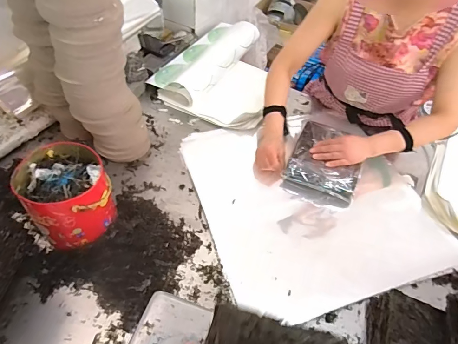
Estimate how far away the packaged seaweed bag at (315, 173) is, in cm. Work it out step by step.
Endpoints: (342, 131), (312, 203)
True size ~ 21.4 cm
Apparent size = sqrt((342 - 312)**2 + (203 - 131)**2) = 78 px
Focal length ~ 340 px
Distance = focal length * true size / apparent size = 340 * 21.4 / 78 = 93.3 cm
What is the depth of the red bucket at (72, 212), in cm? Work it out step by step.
Endpoints: (37, 147), (99, 236)
True size ~ 23.4 cm
Apparent size = sqrt((99 - 37)**2 + (236 - 147)**2) = 108 px
Distance = focal length * true size / apparent size = 340 * 23.4 / 108 = 73.7 cm
